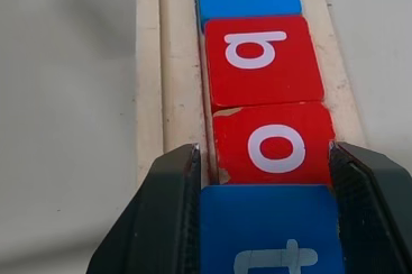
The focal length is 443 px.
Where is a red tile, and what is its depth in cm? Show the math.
Pixel: (261, 58)
Edge pixels: (208, 66), (314, 55)
Size in pixels = √((314 − 208)² + (66 − 55)²) = 107 px
True size ≈ 3.1 cm
Distance = focal length × true size ÷ size in pixels = 443 × 3.1 ÷ 107 = 12.8 cm
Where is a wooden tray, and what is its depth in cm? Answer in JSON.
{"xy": [158, 80], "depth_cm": 13.2}
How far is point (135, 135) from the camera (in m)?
0.129
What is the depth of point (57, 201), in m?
0.118
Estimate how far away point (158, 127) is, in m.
0.128
